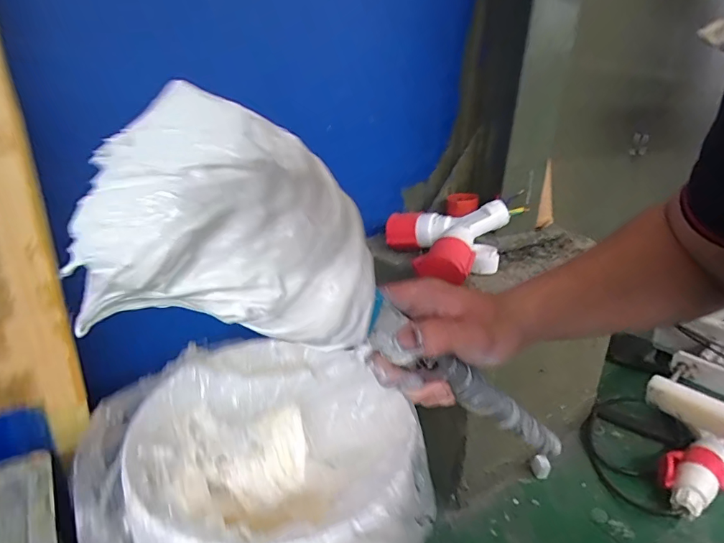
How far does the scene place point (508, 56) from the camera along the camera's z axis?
89.0 centimetres

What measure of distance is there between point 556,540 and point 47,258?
909mm

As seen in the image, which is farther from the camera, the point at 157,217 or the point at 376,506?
the point at 376,506

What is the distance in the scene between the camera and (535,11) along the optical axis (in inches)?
28.28

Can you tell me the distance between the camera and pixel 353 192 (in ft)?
2.70

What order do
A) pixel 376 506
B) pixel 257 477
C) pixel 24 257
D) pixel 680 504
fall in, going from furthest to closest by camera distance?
1. pixel 680 504
2. pixel 257 477
3. pixel 24 257
4. pixel 376 506

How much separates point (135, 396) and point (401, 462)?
326mm

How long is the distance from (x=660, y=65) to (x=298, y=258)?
5.100 ft

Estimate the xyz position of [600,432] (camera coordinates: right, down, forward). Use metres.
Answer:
(0.571, 0.386, 1.011)

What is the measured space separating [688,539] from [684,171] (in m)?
1.25

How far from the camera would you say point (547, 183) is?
2.919 ft

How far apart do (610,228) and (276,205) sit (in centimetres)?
161.2

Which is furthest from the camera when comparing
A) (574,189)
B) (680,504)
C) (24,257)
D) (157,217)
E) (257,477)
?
(574,189)

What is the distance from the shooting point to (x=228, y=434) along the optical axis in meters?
0.55

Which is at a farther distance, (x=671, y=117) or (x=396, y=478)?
(x=671, y=117)

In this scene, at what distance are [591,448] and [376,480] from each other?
0.81m

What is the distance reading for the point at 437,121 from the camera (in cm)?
93.7

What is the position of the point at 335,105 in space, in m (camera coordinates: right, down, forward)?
(-0.041, -0.251, 0.637)

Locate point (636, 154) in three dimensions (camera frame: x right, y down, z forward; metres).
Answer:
(0.928, -0.397, 1.429)

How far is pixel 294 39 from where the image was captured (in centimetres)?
43.9

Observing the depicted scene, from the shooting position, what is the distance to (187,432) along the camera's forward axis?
0.53 m

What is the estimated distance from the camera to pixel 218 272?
0.18m
